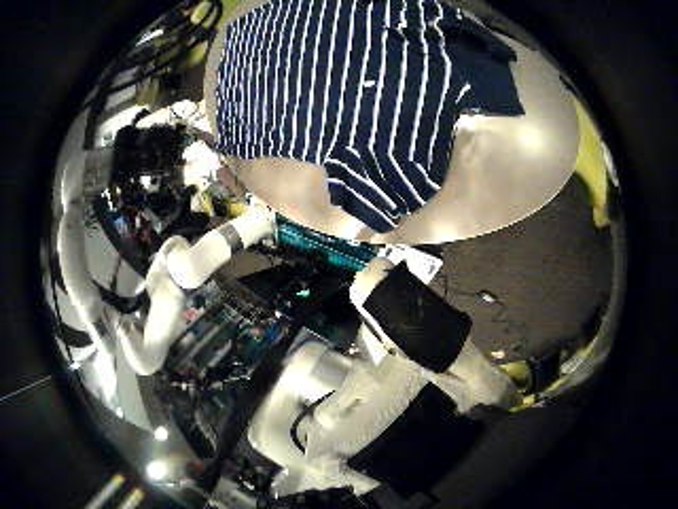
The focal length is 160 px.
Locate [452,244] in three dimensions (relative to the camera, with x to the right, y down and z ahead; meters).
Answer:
(0.776, -0.036, 0.900)

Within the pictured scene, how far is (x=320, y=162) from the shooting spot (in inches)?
10.02

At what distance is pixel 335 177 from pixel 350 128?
7.8 centimetres

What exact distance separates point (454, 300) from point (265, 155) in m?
1.486

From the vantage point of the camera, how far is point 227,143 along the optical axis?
0.319m

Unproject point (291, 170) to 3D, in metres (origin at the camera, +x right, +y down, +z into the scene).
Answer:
(-0.084, -0.159, 0.293)

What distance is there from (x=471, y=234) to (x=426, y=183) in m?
0.108

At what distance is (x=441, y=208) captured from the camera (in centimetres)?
20.5

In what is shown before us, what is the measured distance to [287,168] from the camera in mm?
295

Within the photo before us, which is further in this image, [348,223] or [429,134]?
[348,223]

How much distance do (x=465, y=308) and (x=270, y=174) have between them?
5.167ft

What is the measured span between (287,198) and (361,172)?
0.601 ft

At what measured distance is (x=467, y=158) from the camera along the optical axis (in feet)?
0.497

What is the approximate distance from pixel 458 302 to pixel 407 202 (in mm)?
1332

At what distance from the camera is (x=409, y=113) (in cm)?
15.4

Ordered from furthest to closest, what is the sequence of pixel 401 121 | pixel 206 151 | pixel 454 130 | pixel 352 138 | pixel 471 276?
pixel 471 276 > pixel 206 151 > pixel 352 138 > pixel 401 121 > pixel 454 130

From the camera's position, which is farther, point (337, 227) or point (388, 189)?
point (337, 227)

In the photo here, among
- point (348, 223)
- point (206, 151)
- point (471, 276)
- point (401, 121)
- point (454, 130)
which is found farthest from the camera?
point (471, 276)

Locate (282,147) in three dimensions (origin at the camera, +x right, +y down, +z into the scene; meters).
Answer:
(-0.098, -0.198, 0.267)

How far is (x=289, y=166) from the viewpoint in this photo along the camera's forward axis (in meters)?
0.290

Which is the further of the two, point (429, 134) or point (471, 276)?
point (471, 276)

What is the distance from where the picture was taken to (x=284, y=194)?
33.4 cm

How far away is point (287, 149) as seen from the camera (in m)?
0.267
